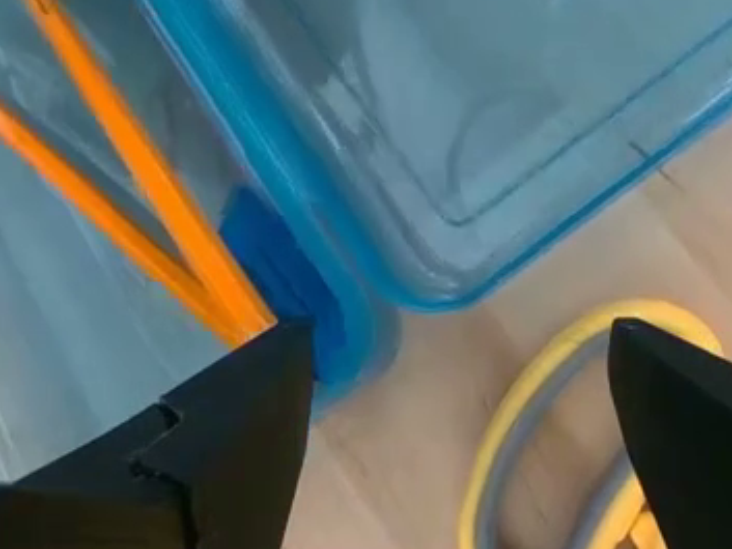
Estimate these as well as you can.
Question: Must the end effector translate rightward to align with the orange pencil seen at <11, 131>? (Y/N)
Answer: N

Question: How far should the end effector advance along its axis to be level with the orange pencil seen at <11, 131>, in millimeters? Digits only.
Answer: 102

